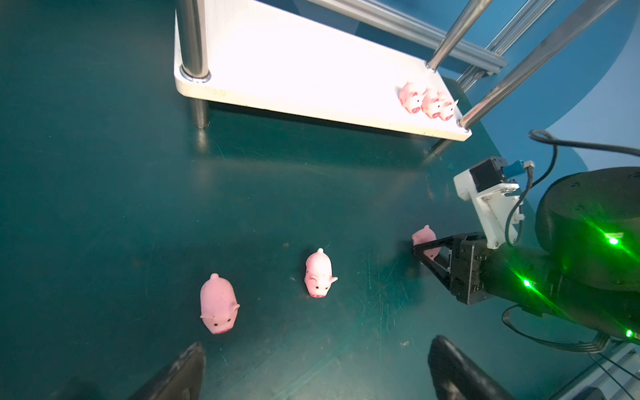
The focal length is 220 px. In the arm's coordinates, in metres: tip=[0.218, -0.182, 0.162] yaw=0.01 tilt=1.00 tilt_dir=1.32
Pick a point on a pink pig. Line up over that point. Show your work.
Pink pig: pixel (423, 235)
Where the gripper would land: (254, 347)
Gap right in the picture: about 0.228 m
Gap up in the picture: about 0.135 m
Picture right, in the arm's axes = (cos(yaw), sin(yaw)) = (cos(0.01), sin(0.01)) = (1.000, 0.010)
Picture up, in the arm's axes = (-sin(yaw), cos(yaw)) = (-0.010, 1.000)
Move = gap right * picture right + gap up * picture up = 0.228 * (1.000, 0.010) + 0.135 * (-0.010, 1.000) = (0.227, 0.137) m
New position = tip + move = (0.218, -0.182) + (0.227, 0.137) = (0.445, -0.045) m
Length of the move = sqrt(0.227^2 + 0.137^2) = 0.265 m
Lined up to begin with (within 0.02 m)? 0.265 >= 0.02, so no
